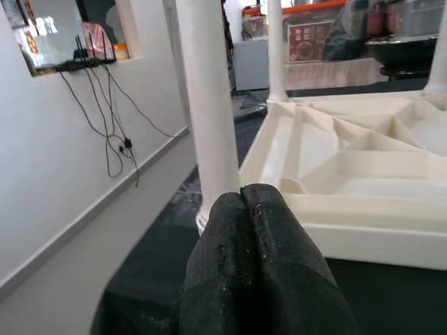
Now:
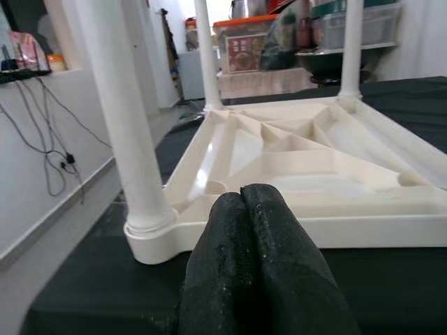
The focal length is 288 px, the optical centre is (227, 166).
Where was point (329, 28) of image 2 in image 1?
[411, 12]
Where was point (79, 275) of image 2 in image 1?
[147, 267]
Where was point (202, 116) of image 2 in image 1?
[264, 107]
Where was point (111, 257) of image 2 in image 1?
[178, 251]
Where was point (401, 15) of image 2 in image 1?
out of view
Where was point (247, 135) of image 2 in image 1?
[315, 130]
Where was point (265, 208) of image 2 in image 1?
on the gripper
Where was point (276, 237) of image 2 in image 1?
on the gripper
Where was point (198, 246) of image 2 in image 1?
on the gripper
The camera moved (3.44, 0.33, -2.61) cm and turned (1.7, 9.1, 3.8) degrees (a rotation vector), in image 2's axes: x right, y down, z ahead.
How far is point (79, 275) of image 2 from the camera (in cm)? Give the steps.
Match in image 1: (147, 267)
Lens distortion: small
Corrected for the turn = (147, 267) rotated by (-1.7, -9.1, -3.8) degrees = (102, 290)
Parallax in x = 102 - 79 = 23 px
Pixels from centre = 102 - 227 = -125 px
Depth = (focal length * move right - pixels from centre * move ahead) / parallax = (288 * 3.44 - (-125) * (-2.61)) / 23 = (990.72 - 326.25) / 23 = 664.47 / 23 = 28.9 cm
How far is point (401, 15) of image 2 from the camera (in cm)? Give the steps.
Match in image 1: out of view, so can't triangulate
Depth by eye: about 111.3 cm
